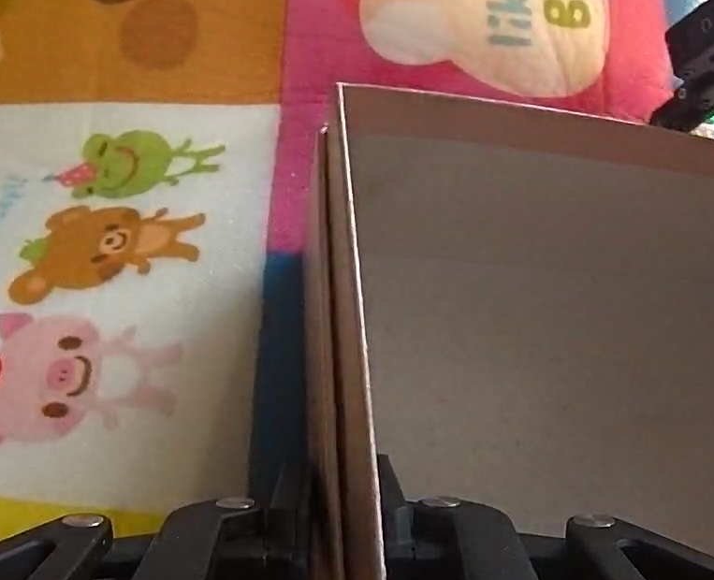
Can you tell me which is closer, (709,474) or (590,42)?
(709,474)

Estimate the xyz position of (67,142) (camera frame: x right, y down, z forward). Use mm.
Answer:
(-124, -64, 281)

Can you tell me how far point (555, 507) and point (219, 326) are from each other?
0.363 ft

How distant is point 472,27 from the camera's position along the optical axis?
318 mm

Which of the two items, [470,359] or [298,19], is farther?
[298,19]

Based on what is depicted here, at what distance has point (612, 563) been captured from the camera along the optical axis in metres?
0.080

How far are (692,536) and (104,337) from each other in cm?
18.3

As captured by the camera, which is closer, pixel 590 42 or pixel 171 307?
pixel 171 307

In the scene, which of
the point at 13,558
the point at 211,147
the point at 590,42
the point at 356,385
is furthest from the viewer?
the point at 590,42

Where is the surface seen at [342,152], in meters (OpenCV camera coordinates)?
(-0.003, -0.032, 0.162)

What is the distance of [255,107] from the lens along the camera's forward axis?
299mm

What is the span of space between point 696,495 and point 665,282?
0.085m

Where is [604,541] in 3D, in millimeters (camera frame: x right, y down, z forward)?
(34, 34, 87)

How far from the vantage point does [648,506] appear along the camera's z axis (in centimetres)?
17.9

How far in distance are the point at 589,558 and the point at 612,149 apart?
0.150 metres

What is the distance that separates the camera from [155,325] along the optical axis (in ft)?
0.683

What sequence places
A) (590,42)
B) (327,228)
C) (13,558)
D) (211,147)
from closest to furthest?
(13,558) < (327,228) < (211,147) < (590,42)

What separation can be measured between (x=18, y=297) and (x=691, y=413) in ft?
0.732

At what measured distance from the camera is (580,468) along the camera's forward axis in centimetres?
18.3

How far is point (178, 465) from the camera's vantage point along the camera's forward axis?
177mm

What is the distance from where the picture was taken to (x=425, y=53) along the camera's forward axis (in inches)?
12.41

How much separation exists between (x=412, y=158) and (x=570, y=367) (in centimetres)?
7.9

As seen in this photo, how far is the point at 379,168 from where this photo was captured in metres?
0.205
